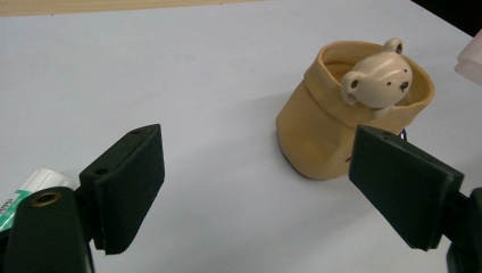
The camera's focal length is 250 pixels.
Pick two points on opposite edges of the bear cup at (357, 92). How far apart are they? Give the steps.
Physical span ≈ 9.9 cm
Endpoints: (283, 153), (404, 55)
Span in the image = √((404 − 283)² + (153 − 55)²) = 156 px
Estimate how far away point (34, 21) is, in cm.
25.0
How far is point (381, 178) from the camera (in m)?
0.084
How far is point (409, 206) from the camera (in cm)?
7.4
